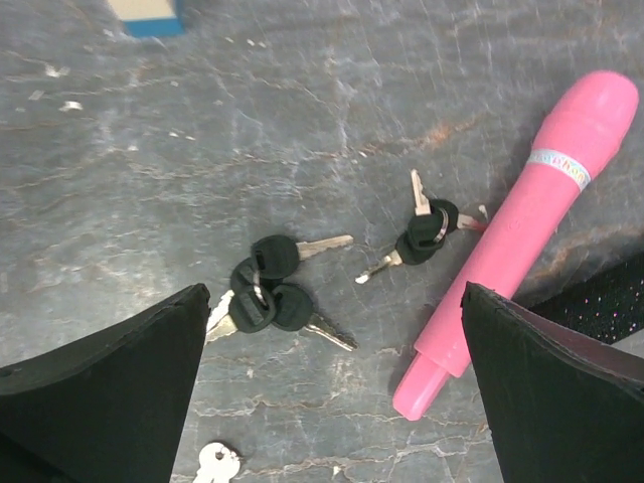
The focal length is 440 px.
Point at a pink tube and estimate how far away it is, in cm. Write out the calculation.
Pixel: (590, 118)
Edge pixels: (393, 405), (622, 75)
Size in pixels = sqrt((622 - 393)^2 + (405 - 75)^2) = 402 px
Actual size ≈ 23.3 cm
Depth = focal length * actual size / size in pixels = 440 * 23.3 / 402 = 25.5 cm
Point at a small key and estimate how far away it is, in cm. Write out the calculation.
Pixel: (219, 463)
Edge pixels: (199, 462), (239, 462)
Size in pixels = 239 - 199 = 40 px
Actual size ≈ 2.4 cm
Depth = focal length * actual size / size in pixels = 440 * 2.4 / 40 = 26.4 cm
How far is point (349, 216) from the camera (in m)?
0.275
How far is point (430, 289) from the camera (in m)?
0.275
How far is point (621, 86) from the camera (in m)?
0.249
